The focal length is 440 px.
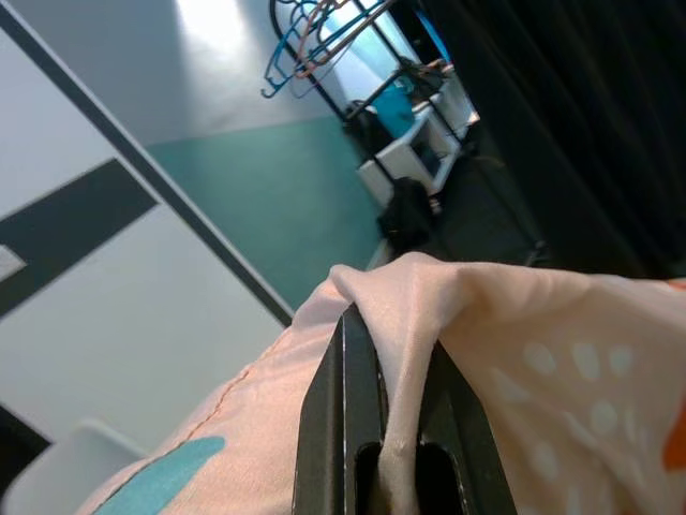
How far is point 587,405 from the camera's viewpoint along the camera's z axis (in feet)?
0.390

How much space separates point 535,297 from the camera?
111 mm

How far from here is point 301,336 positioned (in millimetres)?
134

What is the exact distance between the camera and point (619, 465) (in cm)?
11.9

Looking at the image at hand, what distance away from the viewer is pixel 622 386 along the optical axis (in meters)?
0.124

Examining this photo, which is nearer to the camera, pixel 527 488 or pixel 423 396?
pixel 423 396

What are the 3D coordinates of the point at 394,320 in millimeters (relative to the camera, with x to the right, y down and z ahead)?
(10, 13, 82)

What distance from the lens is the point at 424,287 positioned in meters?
0.086

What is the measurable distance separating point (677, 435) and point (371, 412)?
11.3 cm

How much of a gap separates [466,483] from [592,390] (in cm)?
7.8

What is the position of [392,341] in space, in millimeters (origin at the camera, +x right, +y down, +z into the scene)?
(9, 16, 78)

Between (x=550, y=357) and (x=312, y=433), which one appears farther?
(x=550, y=357)

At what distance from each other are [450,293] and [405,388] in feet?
0.089

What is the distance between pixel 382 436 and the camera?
0.067 m

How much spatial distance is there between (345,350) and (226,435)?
4.4 centimetres

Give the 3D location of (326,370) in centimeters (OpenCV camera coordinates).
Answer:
(-0.3, 2.2, 8.0)

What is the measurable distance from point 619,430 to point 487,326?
0.053m

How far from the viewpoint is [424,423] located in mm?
68

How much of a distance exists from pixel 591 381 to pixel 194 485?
0.347 ft

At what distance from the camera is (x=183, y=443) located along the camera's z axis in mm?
115
